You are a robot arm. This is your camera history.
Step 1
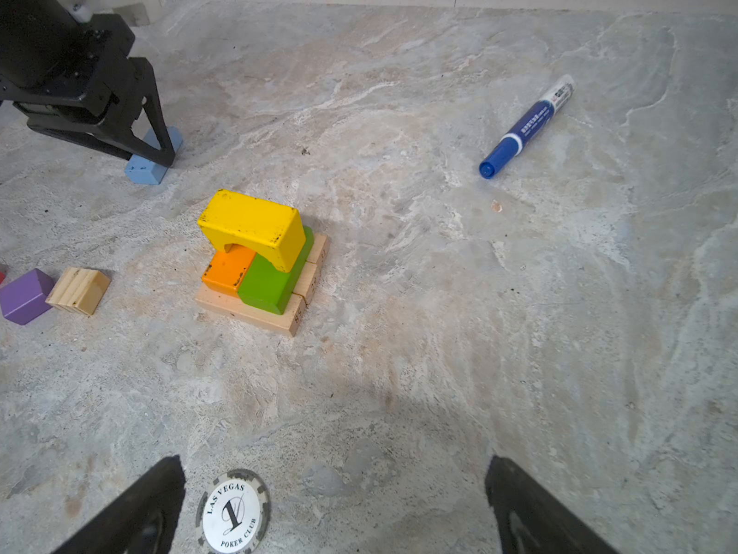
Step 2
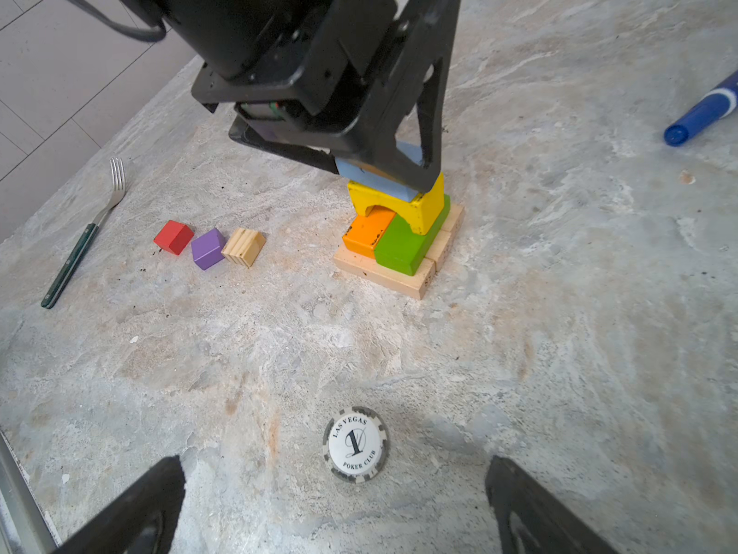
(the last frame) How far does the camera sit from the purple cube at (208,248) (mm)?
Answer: Approximately 289 mm
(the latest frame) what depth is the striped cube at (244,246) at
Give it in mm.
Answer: Approximately 279 mm
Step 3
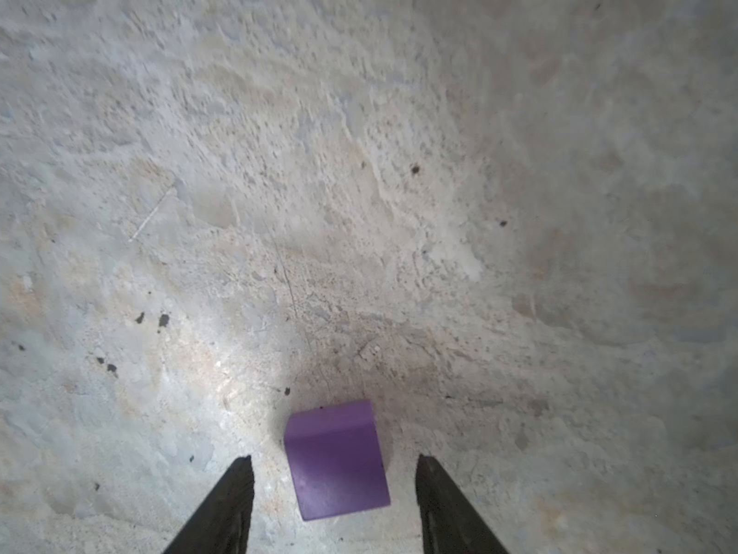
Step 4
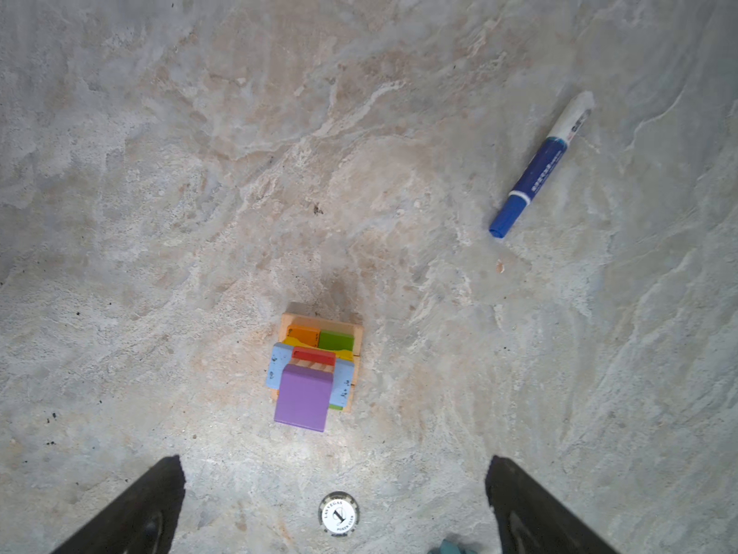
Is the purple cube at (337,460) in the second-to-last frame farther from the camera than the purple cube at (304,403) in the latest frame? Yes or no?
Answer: No
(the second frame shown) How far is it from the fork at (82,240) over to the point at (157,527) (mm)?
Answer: Approximately 447 mm
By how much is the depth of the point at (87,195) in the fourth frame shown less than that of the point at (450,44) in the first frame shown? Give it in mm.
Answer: 116 mm
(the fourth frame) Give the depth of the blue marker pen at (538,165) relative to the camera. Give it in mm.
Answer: Approximately 291 mm
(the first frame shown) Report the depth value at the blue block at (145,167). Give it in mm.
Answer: Approximately 272 mm
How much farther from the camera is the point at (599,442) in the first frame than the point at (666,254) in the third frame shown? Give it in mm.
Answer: 66 mm
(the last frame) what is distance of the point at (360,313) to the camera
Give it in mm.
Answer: Approximately 293 mm
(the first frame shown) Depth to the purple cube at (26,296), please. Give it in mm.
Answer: Approximately 204 mm
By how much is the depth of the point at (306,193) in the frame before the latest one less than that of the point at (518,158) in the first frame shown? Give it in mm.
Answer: 189 mm
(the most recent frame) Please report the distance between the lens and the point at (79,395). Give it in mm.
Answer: Approximately 267 mm
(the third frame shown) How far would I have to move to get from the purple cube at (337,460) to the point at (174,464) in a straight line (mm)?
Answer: Approximately 65 mm
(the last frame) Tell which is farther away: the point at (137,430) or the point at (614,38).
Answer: The point at (614,38)
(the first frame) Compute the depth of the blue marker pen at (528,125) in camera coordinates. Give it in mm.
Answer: Approximately 284 mm
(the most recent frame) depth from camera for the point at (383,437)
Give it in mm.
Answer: Approximately 294 mm
